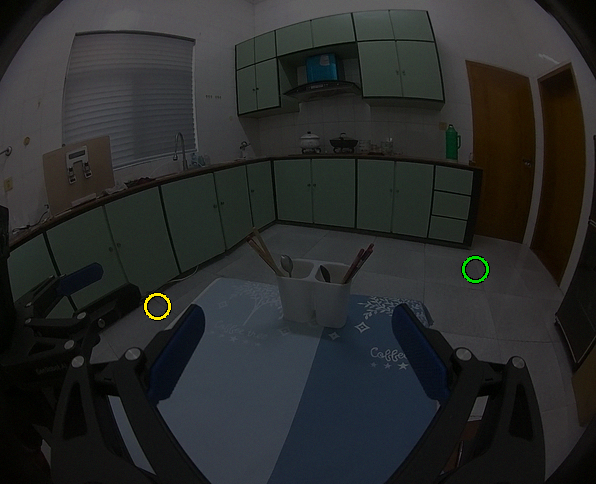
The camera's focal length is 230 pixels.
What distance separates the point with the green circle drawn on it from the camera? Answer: 1.45 meters
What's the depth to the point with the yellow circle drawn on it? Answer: 1.32 meters
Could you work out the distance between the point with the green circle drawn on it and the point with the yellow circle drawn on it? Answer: 2.44 meters
